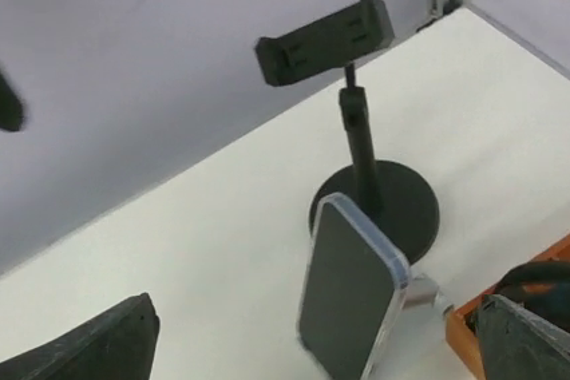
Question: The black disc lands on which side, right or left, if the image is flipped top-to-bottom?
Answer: right

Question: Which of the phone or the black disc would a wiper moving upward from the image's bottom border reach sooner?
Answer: the phone

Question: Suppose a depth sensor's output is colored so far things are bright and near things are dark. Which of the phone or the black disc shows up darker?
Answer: the phone

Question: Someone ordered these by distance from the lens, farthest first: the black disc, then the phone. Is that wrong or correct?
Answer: correct

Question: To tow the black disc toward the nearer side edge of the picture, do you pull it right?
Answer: yes

